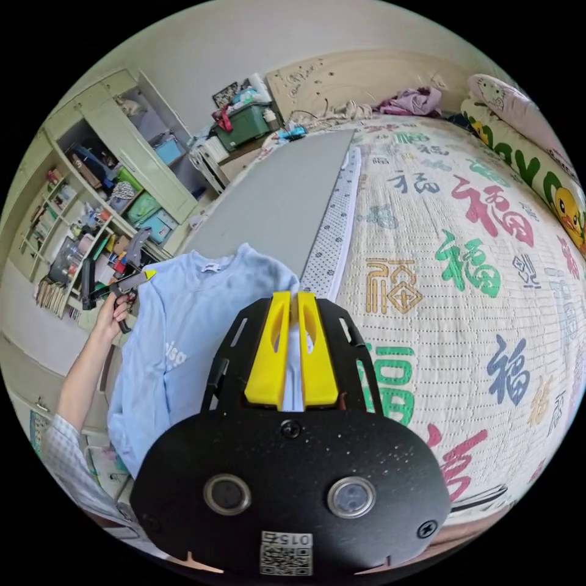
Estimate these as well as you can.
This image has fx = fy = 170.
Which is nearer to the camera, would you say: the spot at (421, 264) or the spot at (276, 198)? the spot at (421, 264)
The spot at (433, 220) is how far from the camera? 240 mm
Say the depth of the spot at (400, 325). 192 mm
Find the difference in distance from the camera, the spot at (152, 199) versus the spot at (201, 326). 1796 mm
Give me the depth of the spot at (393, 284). 222 mm
